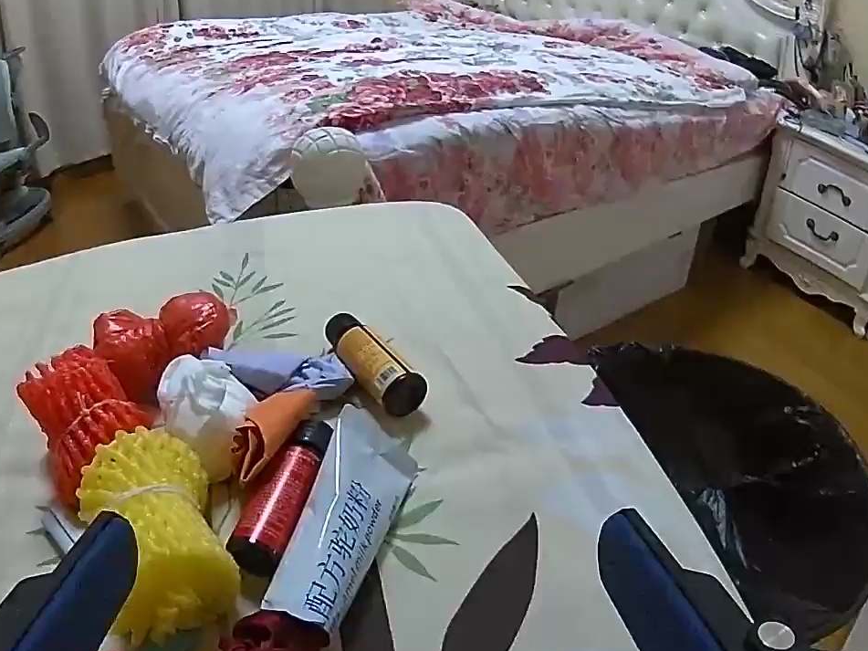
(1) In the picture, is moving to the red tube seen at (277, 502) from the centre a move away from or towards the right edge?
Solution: away from
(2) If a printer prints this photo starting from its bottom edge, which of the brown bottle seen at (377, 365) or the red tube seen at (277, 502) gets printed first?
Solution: the red tube
